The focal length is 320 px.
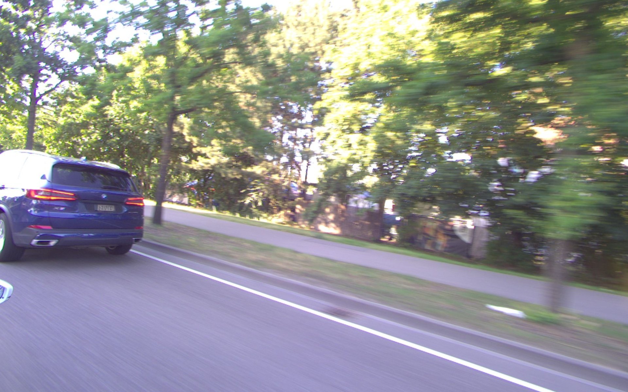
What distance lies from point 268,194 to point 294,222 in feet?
9.66

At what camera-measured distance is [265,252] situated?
8.61m

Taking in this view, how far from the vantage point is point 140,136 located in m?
24.6

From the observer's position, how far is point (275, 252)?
842 centimetres

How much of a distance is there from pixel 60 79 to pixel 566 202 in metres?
19.3

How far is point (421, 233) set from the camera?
17843mm

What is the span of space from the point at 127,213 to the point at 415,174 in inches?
408

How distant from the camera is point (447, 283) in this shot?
23.8 ft

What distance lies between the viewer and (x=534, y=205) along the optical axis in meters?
8.71

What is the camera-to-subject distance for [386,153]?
44.9 feet

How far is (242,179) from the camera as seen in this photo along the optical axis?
2365 cm

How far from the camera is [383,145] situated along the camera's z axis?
12.8 metres

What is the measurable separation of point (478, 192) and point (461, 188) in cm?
164

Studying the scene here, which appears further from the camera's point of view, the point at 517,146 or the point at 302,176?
the point at 302,176

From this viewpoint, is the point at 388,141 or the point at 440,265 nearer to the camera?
the point at 440,265

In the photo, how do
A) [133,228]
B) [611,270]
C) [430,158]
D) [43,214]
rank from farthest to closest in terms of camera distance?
[611,270] → [430,158] → [133,228] → [43,214]

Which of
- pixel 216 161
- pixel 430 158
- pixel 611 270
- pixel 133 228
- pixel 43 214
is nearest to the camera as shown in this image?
pixel 43 214

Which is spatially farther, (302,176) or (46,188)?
(302,176)

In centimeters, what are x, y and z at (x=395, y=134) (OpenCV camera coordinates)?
(168, -141, 674)

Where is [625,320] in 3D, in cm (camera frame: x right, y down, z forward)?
(565, 203, 588)

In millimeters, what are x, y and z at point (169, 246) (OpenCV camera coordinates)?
(-3383, 936, 7499)

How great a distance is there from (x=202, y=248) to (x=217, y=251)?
357 mm

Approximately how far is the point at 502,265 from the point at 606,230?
466 centimetres
